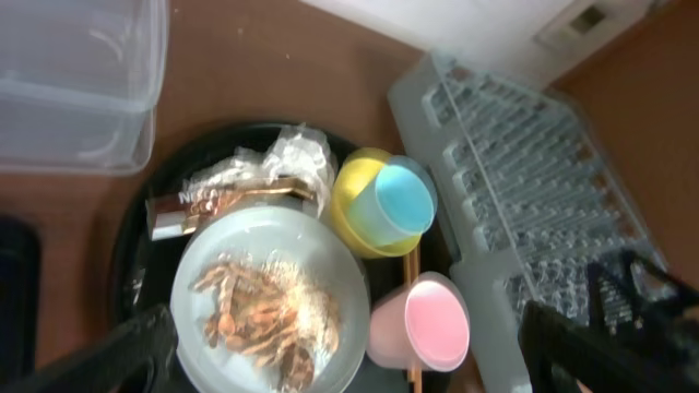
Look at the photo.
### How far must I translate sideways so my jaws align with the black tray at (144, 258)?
0.168 meters to the left.

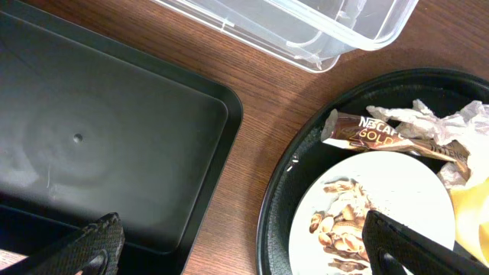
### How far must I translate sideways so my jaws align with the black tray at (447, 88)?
0.231 meters to the right.

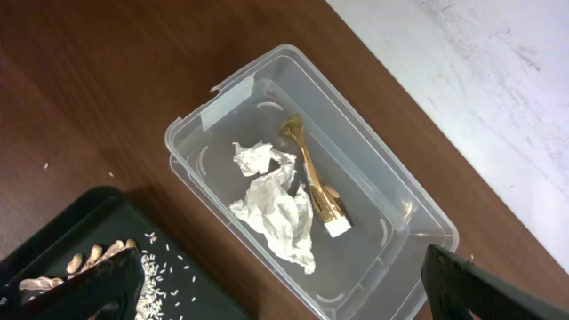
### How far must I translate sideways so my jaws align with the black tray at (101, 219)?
0.215 meters to the left.

